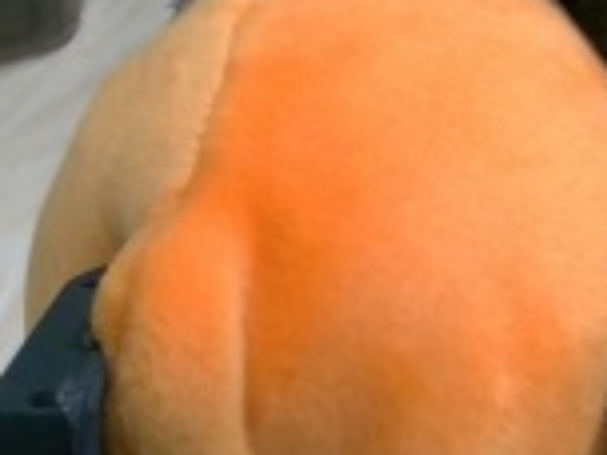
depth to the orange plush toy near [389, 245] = 80 mm
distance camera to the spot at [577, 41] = 98 mm
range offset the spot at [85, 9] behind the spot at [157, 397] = 277 mm
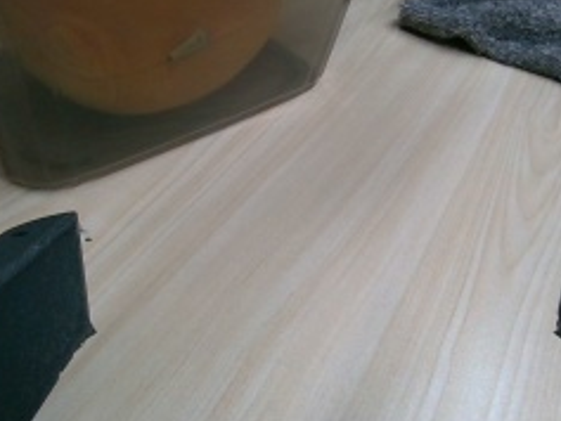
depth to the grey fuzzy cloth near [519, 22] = 376 mm
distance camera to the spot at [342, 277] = 221 mm
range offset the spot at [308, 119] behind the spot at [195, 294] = 90 mm
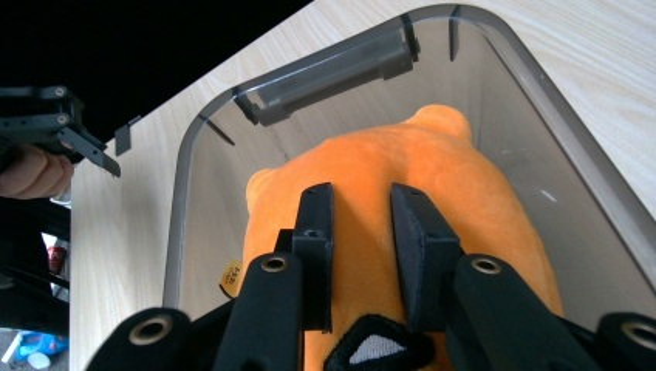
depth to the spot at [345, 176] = 109 mm
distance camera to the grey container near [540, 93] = 119 mm
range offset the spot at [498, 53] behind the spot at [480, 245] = 42 mm
